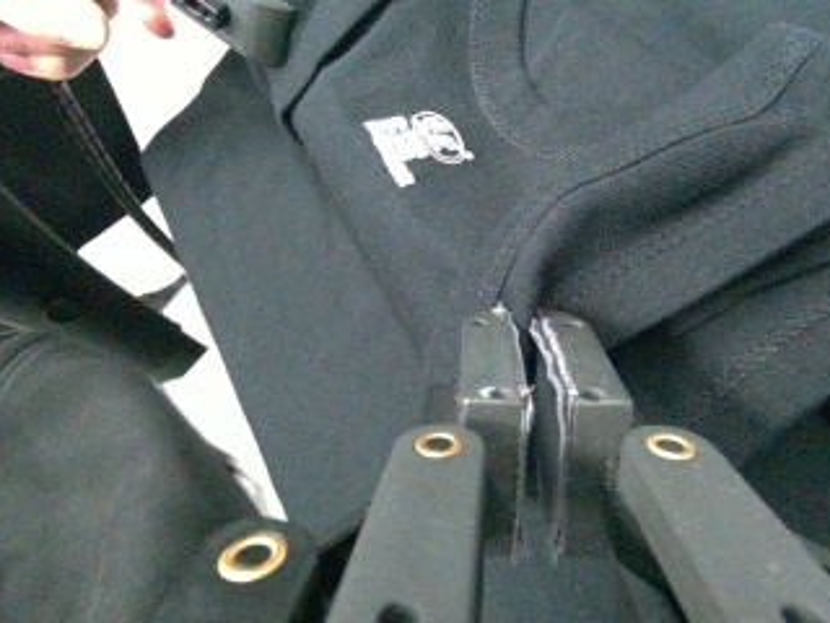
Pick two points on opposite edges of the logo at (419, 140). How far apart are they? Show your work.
Physical size ≈ 2.3 cm
Edge pixels: (381, 156), (453, 126)
Size in the image = √((453 - 381)² + (156 - 126)²) = 78 px
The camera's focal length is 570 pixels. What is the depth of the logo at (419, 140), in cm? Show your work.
Depth = focal length · physical size / size in the image = 570 · 2.3 / 78 = 16.8 cm
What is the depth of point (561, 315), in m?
0.099
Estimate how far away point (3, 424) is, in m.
0.305
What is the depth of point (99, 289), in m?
0.431
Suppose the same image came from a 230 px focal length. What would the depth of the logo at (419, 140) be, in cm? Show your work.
Depth = focal length · physical size / size in the image = 230 · 2.3 / 78 = 6.8 cm
